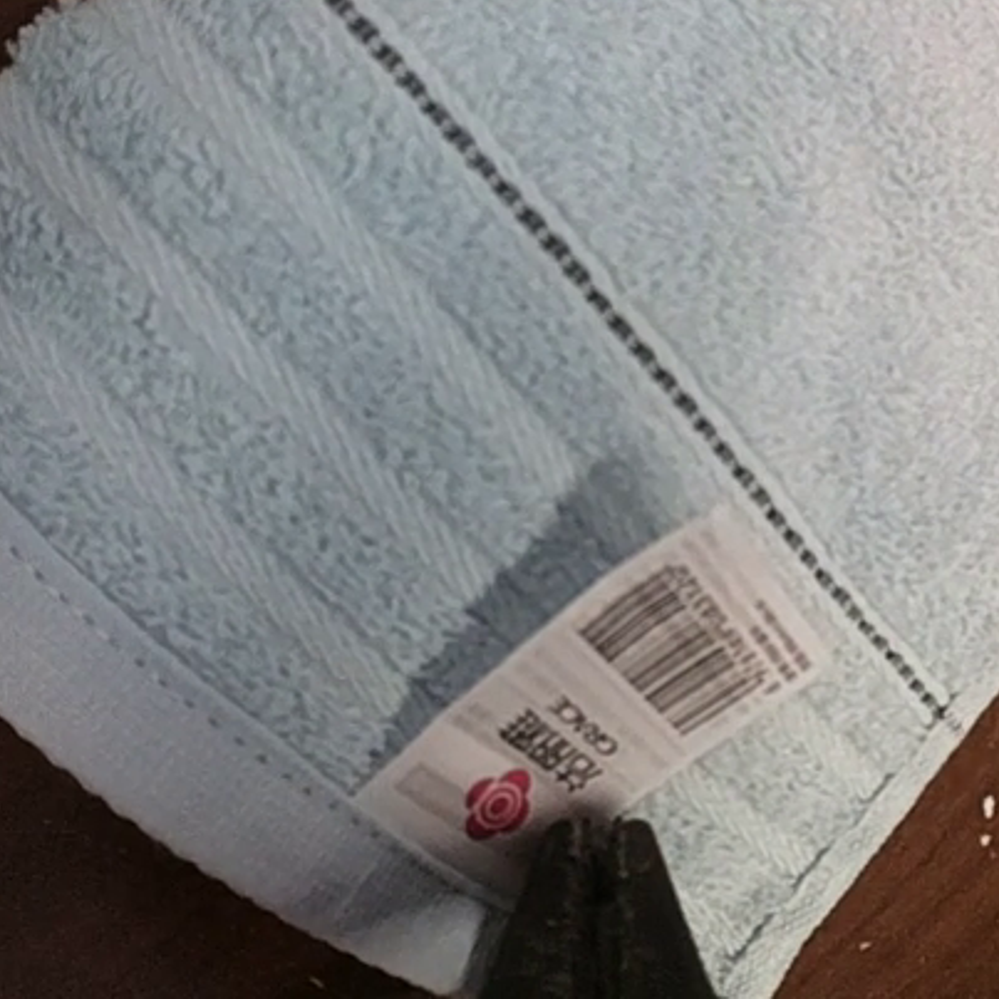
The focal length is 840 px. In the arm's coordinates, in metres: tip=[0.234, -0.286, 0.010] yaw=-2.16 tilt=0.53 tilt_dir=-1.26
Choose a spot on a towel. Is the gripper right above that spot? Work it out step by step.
Towel: at (504, 194)
Spot straight below the gripper: (584, 843)
Gap right in the image: about -0.010 m
Gap up in the image: about 0.078 m
Image right, in the arm's axes = (cos(yaw), sin(yaw)) = (cos(-2.16), sin(-2.16)) = (-0.556, -0.831)
Image up, in the arm's axes = (-sin(yaw), cos(yaw)) = (0.831, -0.556)
Move = gap right * image right + gap up * image up = -0.010 * (-0.556, -0.831) + 0.078 * (0.831, -0.556) = (0.070, -0.035) m
New position = tip + move = (0.234, -0.286) + (0.070, -0.035) = (0.304, -0.321) m
Length of the move = sqrt(0.070^2 + (-0.035)^2) = 0.078 m
Lined up (within 0.02 m)? 0.078 >= 0.02, so no
